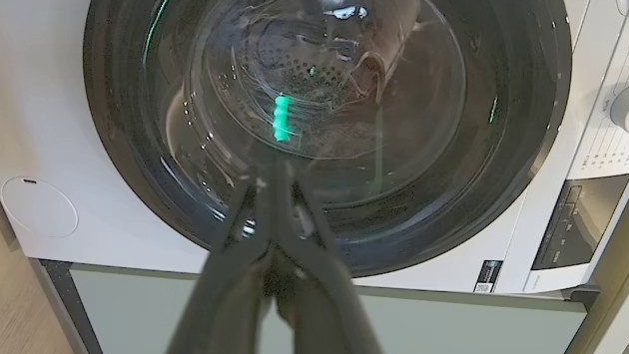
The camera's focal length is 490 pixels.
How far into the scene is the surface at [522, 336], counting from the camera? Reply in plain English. Its depth is about 30.0 inches.
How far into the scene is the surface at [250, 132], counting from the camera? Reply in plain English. Its depth is about 22.2 inches.
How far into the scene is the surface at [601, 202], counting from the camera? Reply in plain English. Its depth is about 23.1 inches.
